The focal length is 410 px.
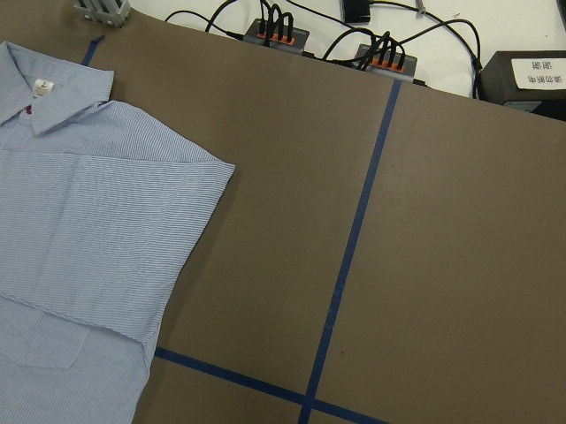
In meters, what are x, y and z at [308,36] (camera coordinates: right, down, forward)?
(0.038, -0.274, 0.643)

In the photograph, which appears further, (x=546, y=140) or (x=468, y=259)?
(x=546, y=140)

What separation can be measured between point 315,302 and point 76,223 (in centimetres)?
28.9

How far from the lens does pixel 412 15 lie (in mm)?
680

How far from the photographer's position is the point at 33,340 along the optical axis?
0.43m

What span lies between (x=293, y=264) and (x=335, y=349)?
0.10 metres

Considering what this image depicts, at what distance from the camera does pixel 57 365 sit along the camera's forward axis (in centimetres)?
42.7

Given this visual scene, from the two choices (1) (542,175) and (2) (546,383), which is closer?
(2) (546,383)

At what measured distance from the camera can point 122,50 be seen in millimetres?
545

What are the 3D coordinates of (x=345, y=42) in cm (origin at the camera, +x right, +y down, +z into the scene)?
(9.9, -27.2, 66.1)

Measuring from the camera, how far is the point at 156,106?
0.52 meters

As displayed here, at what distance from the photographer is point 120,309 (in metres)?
0.44

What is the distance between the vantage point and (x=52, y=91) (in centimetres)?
52.7

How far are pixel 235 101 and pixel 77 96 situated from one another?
0.650ft

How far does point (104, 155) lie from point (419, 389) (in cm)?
44.9

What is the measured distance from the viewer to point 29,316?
44.1 cm

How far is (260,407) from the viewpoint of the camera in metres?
0.42

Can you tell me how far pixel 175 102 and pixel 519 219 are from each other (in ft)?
1.44

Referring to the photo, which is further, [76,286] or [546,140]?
[546,140]

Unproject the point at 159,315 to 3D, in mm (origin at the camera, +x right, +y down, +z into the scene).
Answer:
(-133, 112, 436)

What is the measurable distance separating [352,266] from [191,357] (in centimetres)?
20.0
